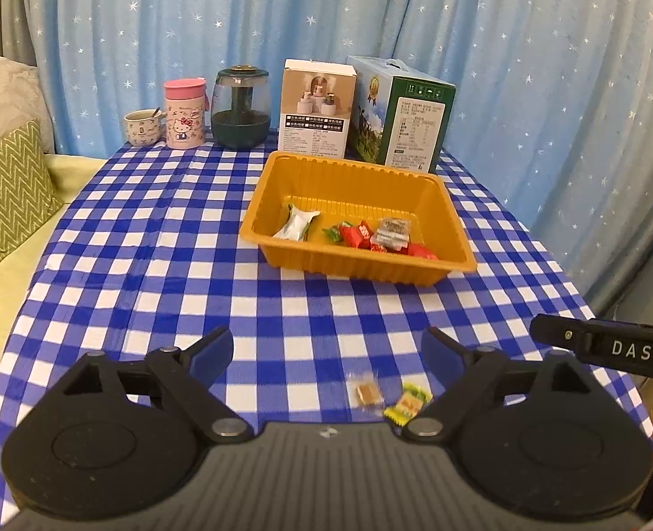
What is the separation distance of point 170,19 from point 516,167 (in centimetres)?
113.0

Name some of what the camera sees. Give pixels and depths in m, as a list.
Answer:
- green box [399,115]: 0.520 m
- orange tray [363,268]: 0.391 m
- dark green jar [241,107]: 0.592 m
- patterned mug [143,128]: 0.582 m
- yellow-green candy [408,403]: 0.283 m
- white-green packet [297,225]: 0.437 m

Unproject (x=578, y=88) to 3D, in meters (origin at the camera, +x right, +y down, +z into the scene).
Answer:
(0.764, -0.522, 0.683)

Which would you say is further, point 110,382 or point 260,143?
point 260,143

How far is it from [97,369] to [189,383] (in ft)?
0.103

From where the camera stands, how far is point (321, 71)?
1.731ft

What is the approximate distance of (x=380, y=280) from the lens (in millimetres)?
412

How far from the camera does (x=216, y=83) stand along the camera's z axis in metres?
0.562

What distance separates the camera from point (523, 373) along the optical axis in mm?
80

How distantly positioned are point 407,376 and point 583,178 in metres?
0.995

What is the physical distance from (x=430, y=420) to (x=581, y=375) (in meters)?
0.048

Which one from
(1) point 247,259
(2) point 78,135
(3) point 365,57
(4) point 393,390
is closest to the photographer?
(4) point 393,390

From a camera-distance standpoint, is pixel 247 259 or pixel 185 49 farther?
pixel 185 49

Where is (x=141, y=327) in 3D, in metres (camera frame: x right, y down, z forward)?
(-0.195, 0.067, 0.312)

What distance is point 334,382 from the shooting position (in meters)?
0.306

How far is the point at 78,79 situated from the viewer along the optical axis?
31.53 inches

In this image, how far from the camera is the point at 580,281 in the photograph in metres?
1.032

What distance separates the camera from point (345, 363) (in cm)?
32.4
